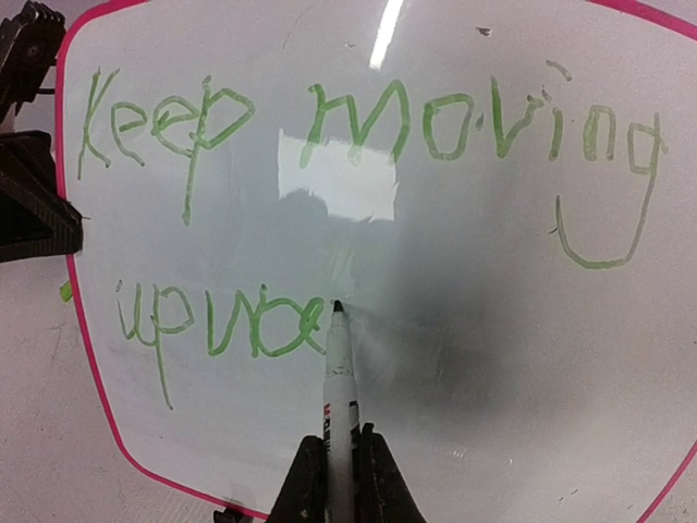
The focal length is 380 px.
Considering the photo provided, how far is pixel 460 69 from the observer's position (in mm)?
102

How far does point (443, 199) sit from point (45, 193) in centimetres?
18.6

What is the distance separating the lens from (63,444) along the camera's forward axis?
0.784 feet

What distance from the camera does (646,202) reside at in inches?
3.92

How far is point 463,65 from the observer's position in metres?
0.10

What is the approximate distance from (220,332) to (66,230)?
0.309 feet

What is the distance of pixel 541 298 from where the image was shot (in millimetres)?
119

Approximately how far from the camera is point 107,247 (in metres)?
0.15

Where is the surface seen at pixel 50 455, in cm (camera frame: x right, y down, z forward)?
(-25.7, 17.2, 23.2)

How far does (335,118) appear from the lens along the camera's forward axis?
0.12 metres

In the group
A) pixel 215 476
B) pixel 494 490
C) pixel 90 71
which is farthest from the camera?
pixel 215 476

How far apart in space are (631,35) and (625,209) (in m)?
0.06

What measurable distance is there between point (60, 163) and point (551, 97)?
0.21 meters

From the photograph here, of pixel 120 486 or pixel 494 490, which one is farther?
pixel 120 486

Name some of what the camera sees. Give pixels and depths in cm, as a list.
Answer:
- white marker [339, 376]: 10.8 cm

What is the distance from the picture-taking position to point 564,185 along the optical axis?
0.11 m

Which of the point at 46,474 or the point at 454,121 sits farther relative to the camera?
the point at 46,474

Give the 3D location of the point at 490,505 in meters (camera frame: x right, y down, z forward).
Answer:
(0.078, 0.125, 0.155)
